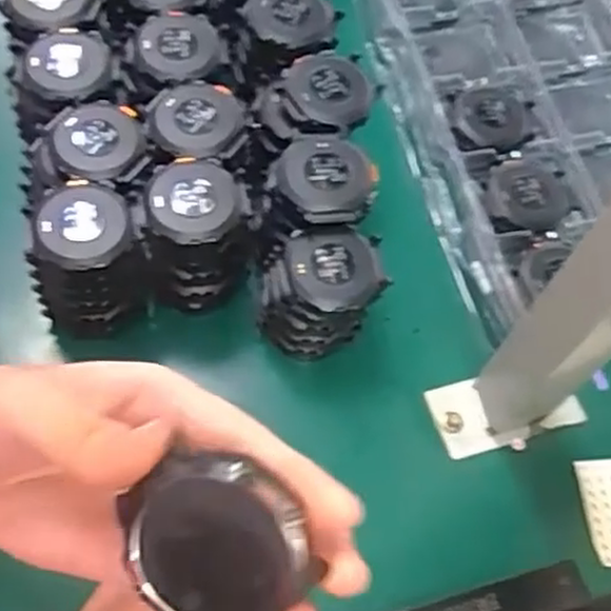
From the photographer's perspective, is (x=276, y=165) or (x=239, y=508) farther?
(x=276, y=165)

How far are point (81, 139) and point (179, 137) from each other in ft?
0.16

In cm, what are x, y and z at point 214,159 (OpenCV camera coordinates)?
(-4.6, -7.2, 39.0)

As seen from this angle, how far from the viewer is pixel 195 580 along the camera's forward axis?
195 mm

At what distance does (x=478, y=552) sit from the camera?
1.324ft

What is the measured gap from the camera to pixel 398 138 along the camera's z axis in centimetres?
51.9

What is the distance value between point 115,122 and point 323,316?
5.67 inches

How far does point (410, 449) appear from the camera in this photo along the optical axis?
0.42 meters

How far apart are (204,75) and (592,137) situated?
24.4 centimetres

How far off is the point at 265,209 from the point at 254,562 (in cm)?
25.1

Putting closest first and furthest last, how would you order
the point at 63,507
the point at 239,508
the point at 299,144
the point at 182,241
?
the point at 239,508, the point at 63,507, the point at 182,241, the point at 299,144

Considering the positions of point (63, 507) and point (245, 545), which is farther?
point (63, 507)

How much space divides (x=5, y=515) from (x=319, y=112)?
0.850 feet

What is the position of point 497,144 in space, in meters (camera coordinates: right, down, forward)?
(0.116, -0.097, 0.487)

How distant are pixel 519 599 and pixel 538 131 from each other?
0.947ft

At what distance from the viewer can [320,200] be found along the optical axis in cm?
38.7

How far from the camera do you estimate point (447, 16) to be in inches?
21.33

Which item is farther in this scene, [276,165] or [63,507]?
[276,165]

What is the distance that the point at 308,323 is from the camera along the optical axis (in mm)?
395

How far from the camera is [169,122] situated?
40.1 cm

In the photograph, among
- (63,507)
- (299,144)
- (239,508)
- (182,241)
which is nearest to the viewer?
(239,508)

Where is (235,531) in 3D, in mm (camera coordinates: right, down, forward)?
(-18, 57, 192)

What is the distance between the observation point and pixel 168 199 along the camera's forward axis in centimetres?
37.6
